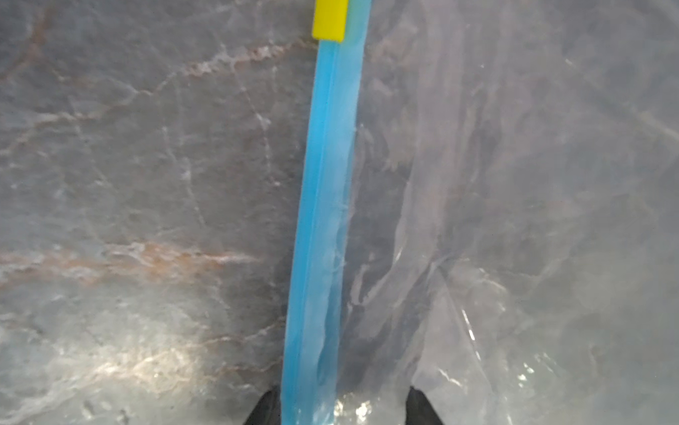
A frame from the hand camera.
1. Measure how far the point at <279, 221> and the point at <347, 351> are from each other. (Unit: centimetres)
4.5 cm
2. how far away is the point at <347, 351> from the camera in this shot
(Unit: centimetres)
10.7 cm
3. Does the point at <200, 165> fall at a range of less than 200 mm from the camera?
yes
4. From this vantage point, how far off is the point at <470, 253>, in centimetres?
11.0 cm
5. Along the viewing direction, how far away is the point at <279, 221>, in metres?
0.098 m
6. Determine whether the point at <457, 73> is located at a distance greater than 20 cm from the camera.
no
